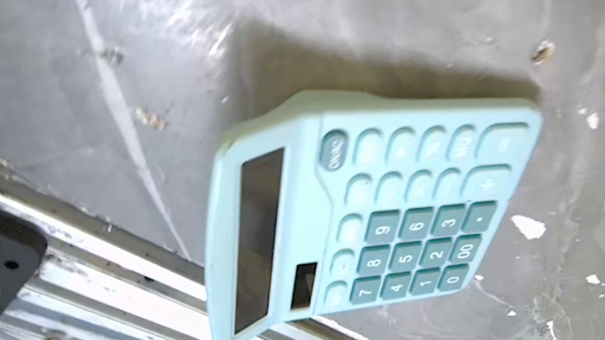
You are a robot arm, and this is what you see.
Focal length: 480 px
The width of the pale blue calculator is 147 mm.
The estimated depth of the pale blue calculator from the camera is 199 mm.
